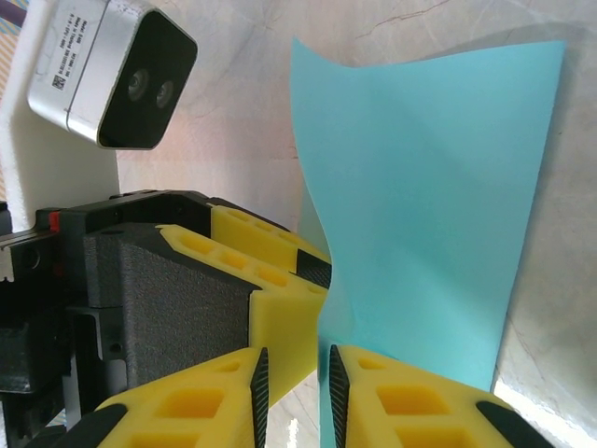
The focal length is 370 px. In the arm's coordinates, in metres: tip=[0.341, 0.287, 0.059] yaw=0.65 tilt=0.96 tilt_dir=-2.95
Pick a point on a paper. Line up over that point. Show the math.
Paper: pixel (422, 153)
Going straight down, the gripper lands at: (412, 321)
Gap right in the image ~ 0.003 m
Gap up in the image ~ 0.055 m
Image right, in the arm's axes = (cos(yaw), sin(yaw)) = (cos(0.65), sin(0.65)) = (0.796, 0.605)
Image up, in the arm's axes = (-sin(yaw), cos(yaw)) = (-0.605, 0.796)
Move = gap right * image right + gap up * image up = 0.003 * (0.796, 0.605) + 0.055 * (-0.605, 0.796) = (-0.031, 0.046) m
Goal = tip + move = (0.341, 0.287) + (-0.031, 0.046) = (0.310, 0.333) m
Distance to move = sqrt((-0.031)**2 + 0.046**2) = 0.055 m
Already lined up (within 0.02 m)? 0.055 >= 0.02, so no
